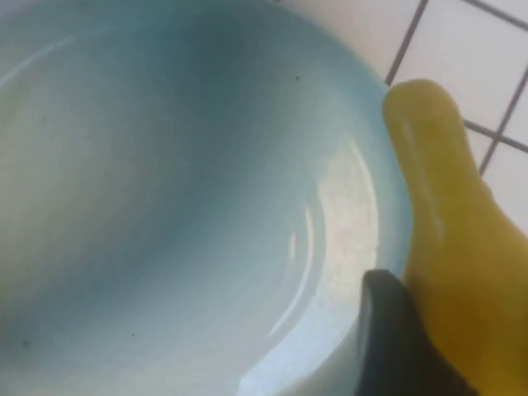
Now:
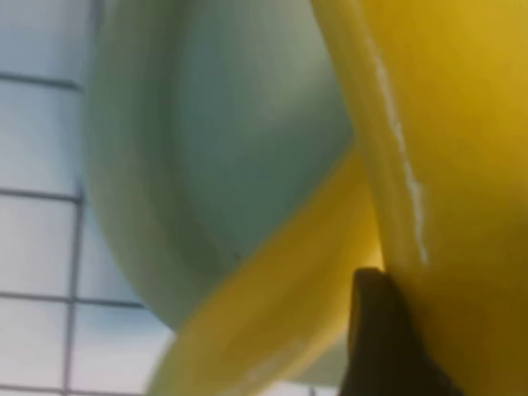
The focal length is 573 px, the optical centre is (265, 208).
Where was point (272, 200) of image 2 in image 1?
[83, 286]
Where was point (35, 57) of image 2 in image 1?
out of view
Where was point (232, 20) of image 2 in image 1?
[73, 115]
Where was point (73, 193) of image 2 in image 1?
out of view
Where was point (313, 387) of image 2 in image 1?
out of view
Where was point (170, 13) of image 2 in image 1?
[10, 95]
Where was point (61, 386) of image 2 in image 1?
out of view
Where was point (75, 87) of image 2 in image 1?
out of view
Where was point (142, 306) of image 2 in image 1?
out of view
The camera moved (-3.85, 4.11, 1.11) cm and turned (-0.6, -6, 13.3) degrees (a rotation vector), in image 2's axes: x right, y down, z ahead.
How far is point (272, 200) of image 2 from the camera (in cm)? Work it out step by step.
In image 1: (83, 286)
Lens distortion: small
With the camera's turn undone = (83, 286) rotated by (0.6, 6, -13.3) degrees = (168, 310)
Shift in y = 310 - 200 = 110 px
Pixels from centre = 310 - 208 = 102 px
Depth = (focal length * move down - pixels from centre * move ahead) / shift = (573 * 4.11 - 102 * 1.11) / 110 = (2355.03 - 113.22) / 110 = 2241.81 / 110 = 20.4 cm
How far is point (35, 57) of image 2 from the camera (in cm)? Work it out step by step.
In image 1: out of view, so can't triangulate
Depth by eye ~ 18.9 cm
